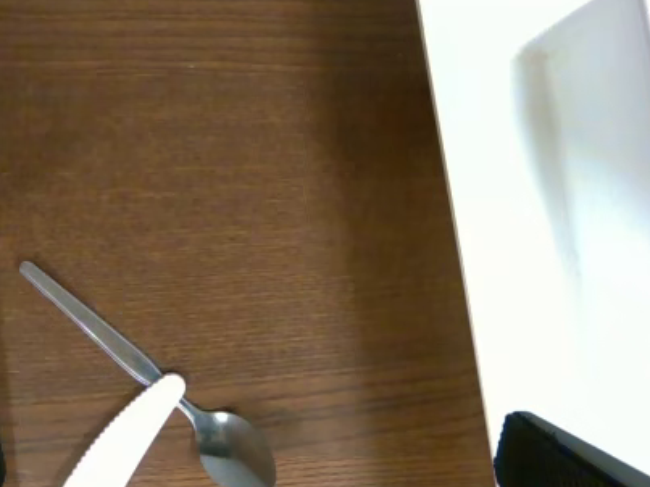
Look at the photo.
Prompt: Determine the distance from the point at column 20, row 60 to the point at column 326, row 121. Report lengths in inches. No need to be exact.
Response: about 6 in

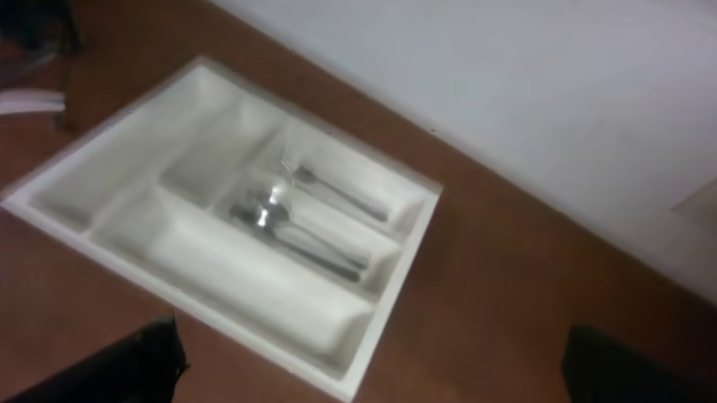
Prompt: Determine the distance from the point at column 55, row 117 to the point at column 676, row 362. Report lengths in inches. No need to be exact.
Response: about 40 in

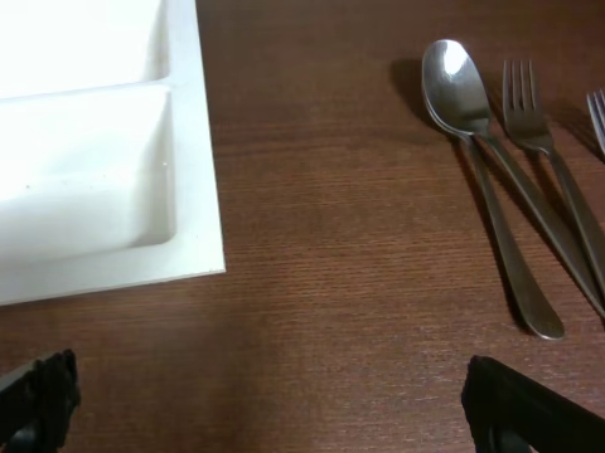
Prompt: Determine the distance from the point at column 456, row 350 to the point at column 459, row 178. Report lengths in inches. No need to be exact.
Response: about 4 in

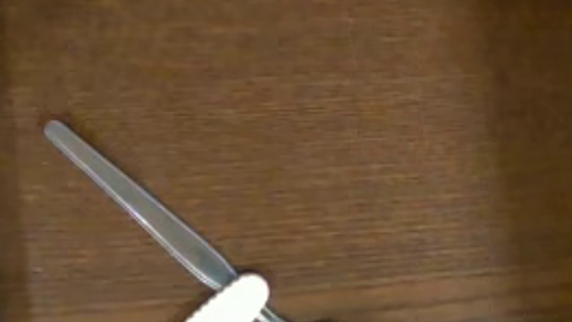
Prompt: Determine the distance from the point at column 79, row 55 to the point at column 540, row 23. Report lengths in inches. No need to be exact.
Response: about 6 in

